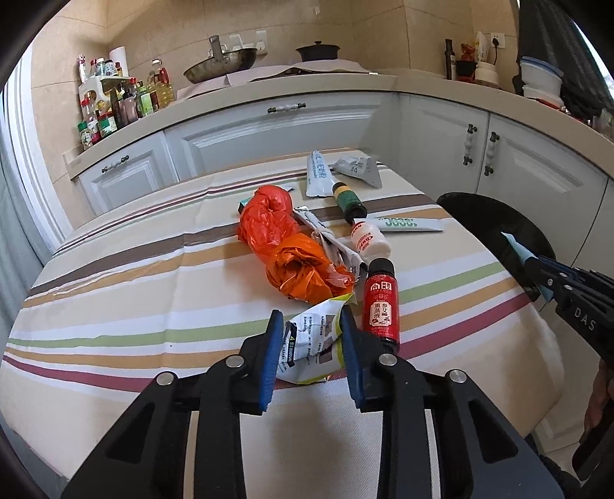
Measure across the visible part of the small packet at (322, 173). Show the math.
Real size ≈ 3.3 cm
Edge pixels: (307, 173), (331, 174)
Size in pixels = √((331 − 307)² + (174 − 173)²) = 24 px
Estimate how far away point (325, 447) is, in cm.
9.2
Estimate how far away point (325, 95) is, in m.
0.63
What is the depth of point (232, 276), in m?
0.20
